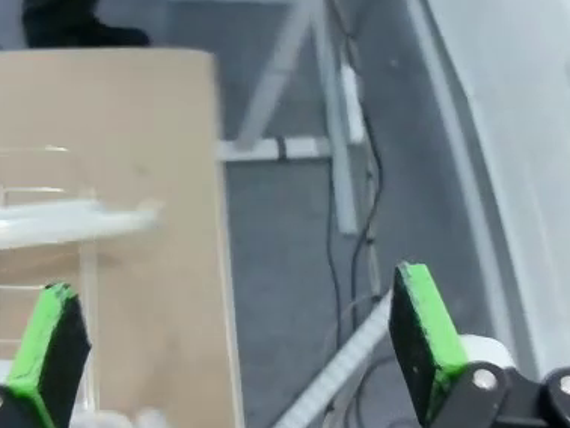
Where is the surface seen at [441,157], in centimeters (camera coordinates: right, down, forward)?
(49.1, -17.2, 167.7)

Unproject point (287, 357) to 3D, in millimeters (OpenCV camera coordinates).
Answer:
(8, 367, 1371)

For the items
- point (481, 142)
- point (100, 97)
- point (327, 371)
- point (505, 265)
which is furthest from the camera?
point (481, 142)

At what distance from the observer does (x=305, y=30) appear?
1.001 m

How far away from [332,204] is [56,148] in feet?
3.643

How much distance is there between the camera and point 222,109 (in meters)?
1.567

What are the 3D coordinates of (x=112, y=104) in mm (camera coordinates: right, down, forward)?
(-169, -106, 512)

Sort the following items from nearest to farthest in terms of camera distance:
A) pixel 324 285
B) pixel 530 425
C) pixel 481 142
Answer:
pixel 530 425, pixel 324 285, pixel 481 142

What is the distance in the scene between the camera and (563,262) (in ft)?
4.363

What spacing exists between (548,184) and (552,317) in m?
0.360

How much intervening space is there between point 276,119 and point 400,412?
2.933 ft

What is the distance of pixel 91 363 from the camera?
1.404ft

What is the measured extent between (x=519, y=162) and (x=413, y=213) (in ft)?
1.136

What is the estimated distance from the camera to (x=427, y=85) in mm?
1770

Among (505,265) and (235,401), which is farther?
(505,265)

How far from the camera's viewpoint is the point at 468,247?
1.593 m

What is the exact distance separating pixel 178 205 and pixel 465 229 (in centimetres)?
129.2

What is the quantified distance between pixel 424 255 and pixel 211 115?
1147mm

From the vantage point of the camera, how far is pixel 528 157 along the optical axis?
1.446 metres

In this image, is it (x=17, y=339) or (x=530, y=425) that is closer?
(x=530, y=425)

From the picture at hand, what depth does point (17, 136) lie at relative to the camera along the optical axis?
18.85 inches

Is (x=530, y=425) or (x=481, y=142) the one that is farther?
(x=481, y=142)

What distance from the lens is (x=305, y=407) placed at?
1.310 metres
